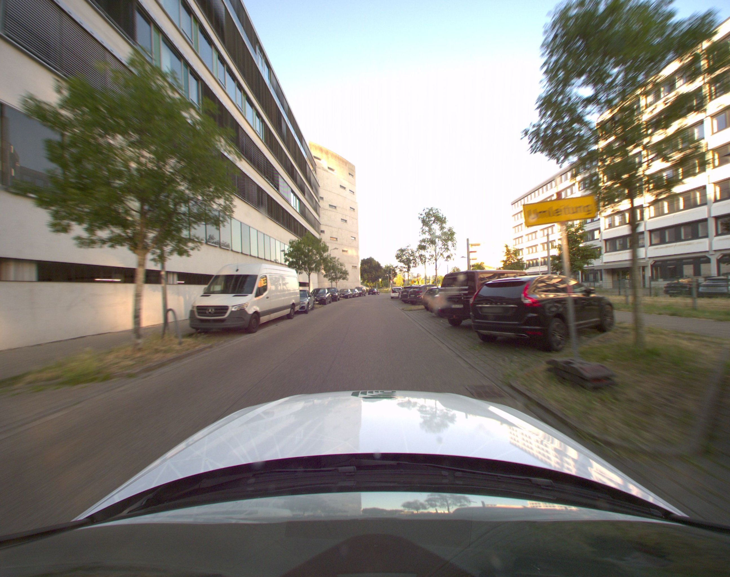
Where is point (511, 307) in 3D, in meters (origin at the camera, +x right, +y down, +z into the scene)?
(3.10, 0.44, 5.99)

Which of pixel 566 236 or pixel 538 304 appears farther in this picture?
pixel 566 236

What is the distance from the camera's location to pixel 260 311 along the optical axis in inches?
390

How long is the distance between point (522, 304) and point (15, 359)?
10.7 meters

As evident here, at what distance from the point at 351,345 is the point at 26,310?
8.74 metres

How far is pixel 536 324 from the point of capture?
565cm

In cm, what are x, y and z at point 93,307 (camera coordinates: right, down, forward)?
(-918, 67, 907)

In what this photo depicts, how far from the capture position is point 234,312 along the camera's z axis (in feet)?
28.5

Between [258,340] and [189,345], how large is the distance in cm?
173

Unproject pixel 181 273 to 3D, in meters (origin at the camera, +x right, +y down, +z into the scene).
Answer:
(-9.74, -0.69, 14.11)

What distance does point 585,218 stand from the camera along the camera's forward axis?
396 cm

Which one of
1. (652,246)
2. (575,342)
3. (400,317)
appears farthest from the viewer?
(652,246)

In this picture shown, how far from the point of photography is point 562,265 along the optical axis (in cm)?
3080

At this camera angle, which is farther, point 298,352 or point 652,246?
point 652,246

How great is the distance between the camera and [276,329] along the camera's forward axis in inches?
401

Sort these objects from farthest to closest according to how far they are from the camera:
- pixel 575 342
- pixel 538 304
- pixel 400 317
pixel 400 317
pixel 575 342
pixel 538 304

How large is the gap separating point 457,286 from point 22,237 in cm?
1239

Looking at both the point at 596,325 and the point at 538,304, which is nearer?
the point at 538,304

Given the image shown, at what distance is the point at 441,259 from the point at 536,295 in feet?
46.3

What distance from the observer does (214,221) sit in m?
7.35

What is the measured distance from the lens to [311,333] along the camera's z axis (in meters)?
9.24

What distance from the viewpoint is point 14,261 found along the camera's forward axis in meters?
7.25

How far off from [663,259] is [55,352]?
47321 millimetres
